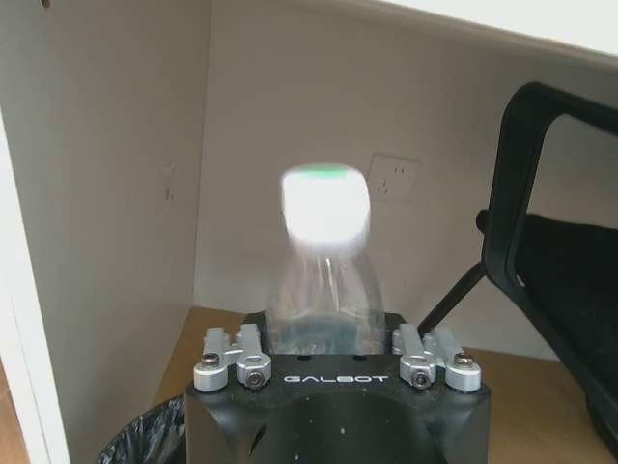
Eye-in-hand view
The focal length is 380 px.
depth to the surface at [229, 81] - 61.2 cm
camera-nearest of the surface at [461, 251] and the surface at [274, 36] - the surface at [274, 36]
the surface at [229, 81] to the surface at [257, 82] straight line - 4.5 cm
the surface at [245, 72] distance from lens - 60.8 cm
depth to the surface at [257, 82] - 61.5 cm
